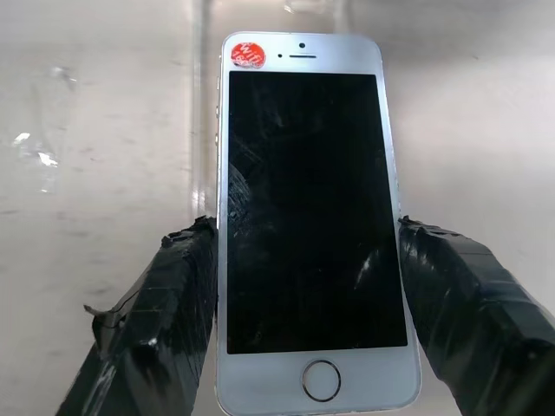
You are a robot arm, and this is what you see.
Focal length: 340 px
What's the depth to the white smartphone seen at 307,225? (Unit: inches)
Roughly 4.0 in
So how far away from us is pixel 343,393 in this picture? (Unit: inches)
Roughly 3.5 in
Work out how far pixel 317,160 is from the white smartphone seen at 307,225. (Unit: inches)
Roughly 0.8 in
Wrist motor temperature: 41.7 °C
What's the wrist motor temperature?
41.7 °C
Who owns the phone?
Can't tell from the photo.
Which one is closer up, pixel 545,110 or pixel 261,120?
Pixel 261,120
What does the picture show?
A white smartphone with a dark screen and a round red sticker sits between two black-wrapped gripper fingers over a pale, shiny surface.
